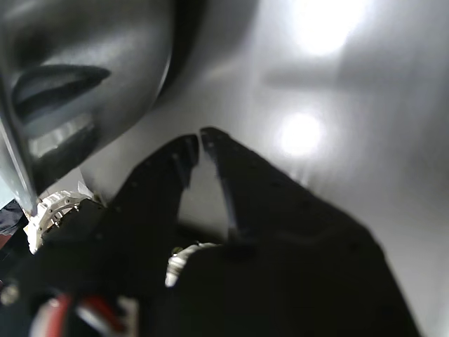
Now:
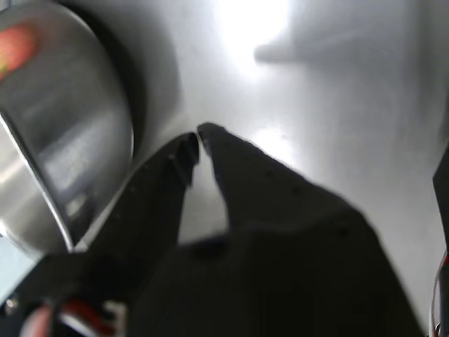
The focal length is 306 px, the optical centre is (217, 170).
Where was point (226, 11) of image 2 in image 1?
out of view
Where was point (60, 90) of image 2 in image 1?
out of view
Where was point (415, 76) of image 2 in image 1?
out of view
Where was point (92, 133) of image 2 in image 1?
[110, 42]
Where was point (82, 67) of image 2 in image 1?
out of view
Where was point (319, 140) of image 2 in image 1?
[414, 158]
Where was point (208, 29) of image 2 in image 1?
out of view
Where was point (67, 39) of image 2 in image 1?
out of view
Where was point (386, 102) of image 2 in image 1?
out of view
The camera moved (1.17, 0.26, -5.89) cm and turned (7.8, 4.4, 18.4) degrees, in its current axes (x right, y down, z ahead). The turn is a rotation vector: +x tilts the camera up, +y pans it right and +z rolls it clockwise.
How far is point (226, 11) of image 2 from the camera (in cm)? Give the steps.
Match in image 1: out of view, so can't triangulate
Depth by eye ≈ 14.4 cm
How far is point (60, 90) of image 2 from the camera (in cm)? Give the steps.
Match in image 1: out of view, so can't triangulate
Depth by eye ≈ 13.7 cm
